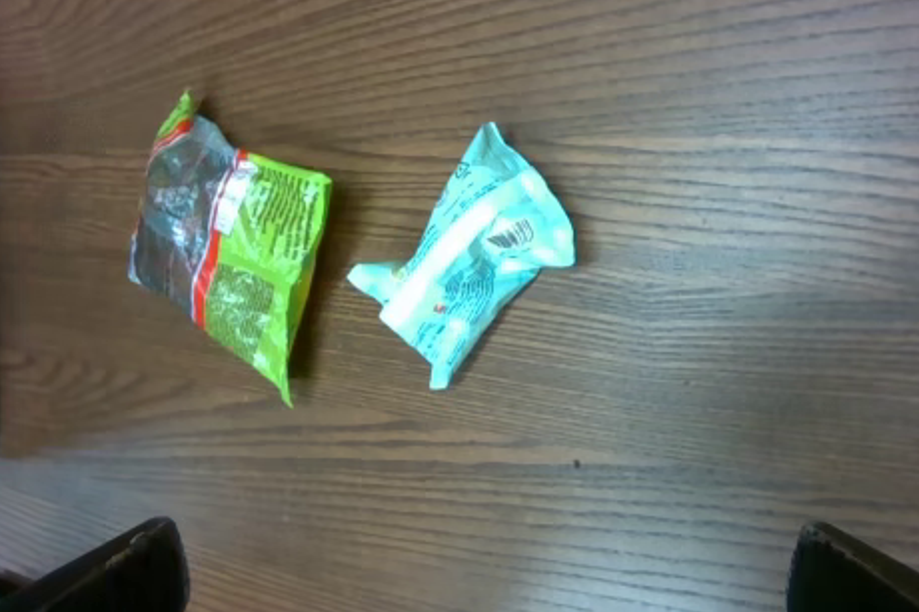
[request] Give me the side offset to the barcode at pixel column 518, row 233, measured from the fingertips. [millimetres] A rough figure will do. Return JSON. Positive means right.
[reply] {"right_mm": 16}
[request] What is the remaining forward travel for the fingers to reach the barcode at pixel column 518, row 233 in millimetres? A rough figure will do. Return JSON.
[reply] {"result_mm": 237}
